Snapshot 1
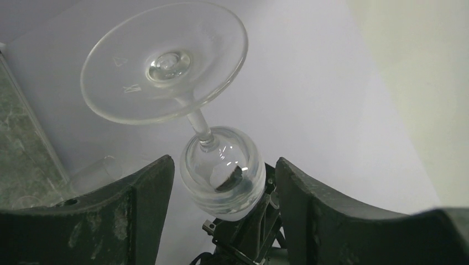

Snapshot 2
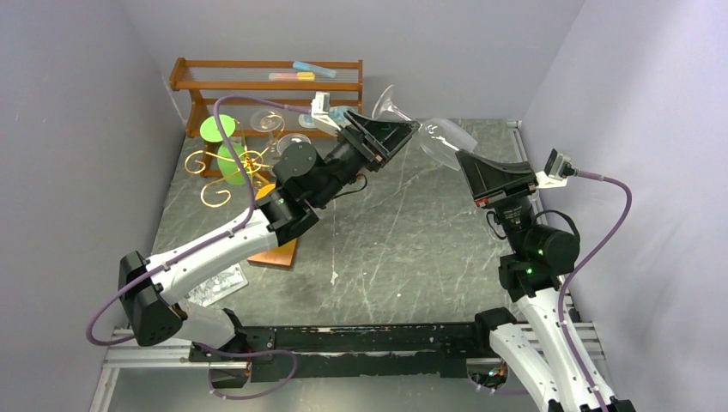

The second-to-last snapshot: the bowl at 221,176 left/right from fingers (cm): left by 0.3
